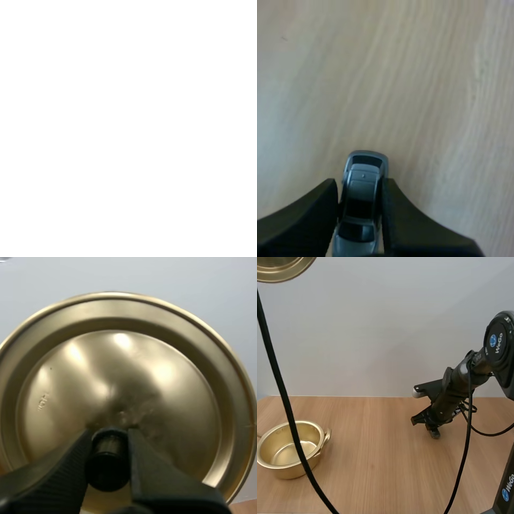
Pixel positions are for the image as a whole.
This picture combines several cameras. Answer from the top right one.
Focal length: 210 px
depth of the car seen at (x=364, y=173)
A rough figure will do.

0.11 m.

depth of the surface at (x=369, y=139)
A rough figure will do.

0.15 m.

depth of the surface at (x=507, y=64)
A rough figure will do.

0.16 m.

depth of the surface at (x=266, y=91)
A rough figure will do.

0.15 m.

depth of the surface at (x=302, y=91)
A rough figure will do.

0.15 m.

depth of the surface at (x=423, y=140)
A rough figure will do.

0.15 m.

